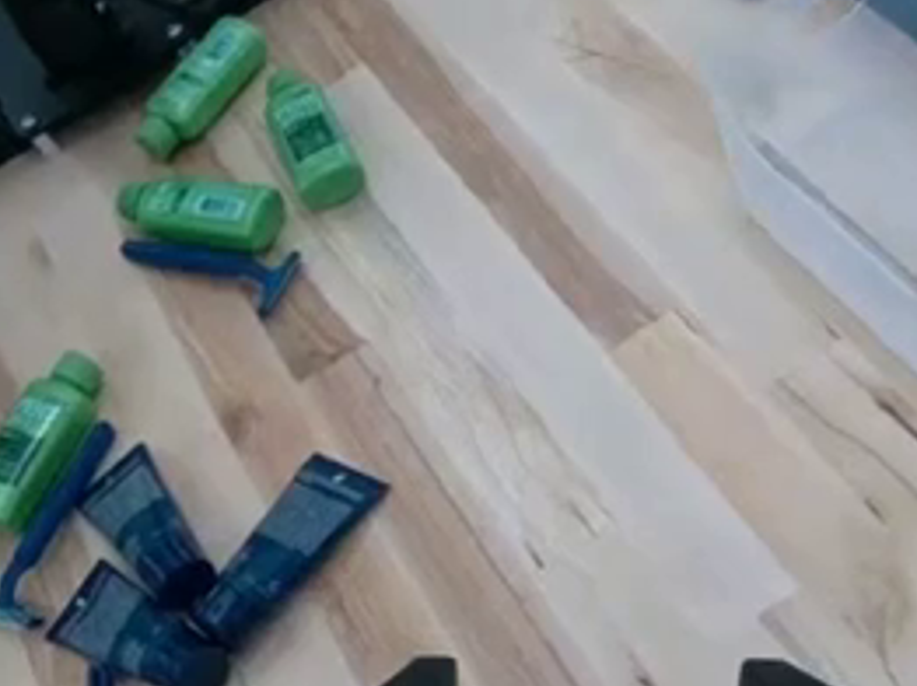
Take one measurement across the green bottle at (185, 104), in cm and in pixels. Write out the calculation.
True span ≈ 9.6 cm
Edge pixels: (149, 148), (250, 28)
Apparent span = sqrt((250 - 149)^2 + (148 - 28)^2) = 157 px
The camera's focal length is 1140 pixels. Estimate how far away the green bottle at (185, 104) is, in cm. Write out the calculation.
Depth = focal length * true span / apparent span = 1140 * 9.6 / 157 = 69.7 cm
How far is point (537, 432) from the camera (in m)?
0.531
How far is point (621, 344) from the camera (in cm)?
54.2
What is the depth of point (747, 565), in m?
0.475
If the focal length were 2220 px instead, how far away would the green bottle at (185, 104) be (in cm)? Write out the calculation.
Depth = focal length * true span / apparent span = 2220 * 9.6 / 157 = 135.7 cm
